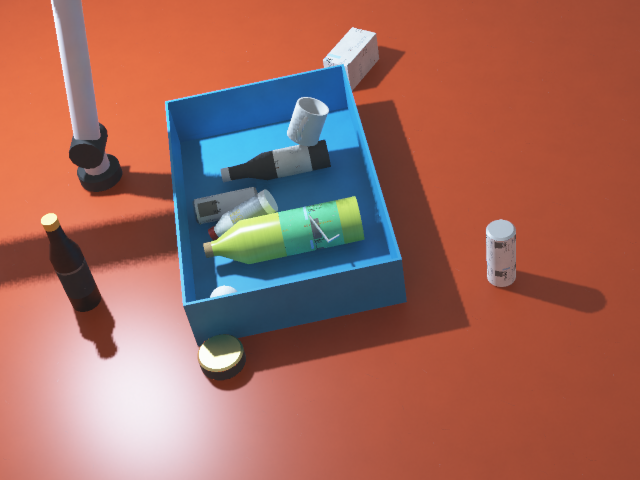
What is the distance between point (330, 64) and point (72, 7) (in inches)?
25.20

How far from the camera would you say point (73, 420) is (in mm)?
1855

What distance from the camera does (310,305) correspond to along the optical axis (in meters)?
1.900

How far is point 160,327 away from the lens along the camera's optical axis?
1977 mm

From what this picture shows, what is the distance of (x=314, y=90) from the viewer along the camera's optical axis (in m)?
2.300

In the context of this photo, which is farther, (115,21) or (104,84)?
(115,21)

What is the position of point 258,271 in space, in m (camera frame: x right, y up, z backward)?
(-0.121, -0.062, -2.038)

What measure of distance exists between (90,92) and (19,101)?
512 mm

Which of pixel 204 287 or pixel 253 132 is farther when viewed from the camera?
pixel 253 132

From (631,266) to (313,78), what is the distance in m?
0.801

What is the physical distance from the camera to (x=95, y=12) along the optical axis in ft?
9.088

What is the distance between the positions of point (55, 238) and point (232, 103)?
0.571 meters

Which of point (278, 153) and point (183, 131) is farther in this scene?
point (183, 131)

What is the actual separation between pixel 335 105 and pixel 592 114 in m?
0.564

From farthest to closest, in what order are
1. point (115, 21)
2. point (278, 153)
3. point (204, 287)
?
point (115, 21) > point (278, 153) > point (204, 287)

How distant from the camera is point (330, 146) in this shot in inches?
89.13

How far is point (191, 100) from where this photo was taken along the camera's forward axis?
2.266m

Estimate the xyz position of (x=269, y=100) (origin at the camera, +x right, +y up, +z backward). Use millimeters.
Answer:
(-112, 310, -2299)

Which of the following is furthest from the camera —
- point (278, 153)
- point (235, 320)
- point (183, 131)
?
point (183, 131)

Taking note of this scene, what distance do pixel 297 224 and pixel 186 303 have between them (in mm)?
283

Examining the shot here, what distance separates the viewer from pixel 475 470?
167.6 cm

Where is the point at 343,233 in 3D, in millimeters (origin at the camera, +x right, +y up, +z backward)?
(46, 13, -2002)

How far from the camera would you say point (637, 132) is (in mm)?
2166
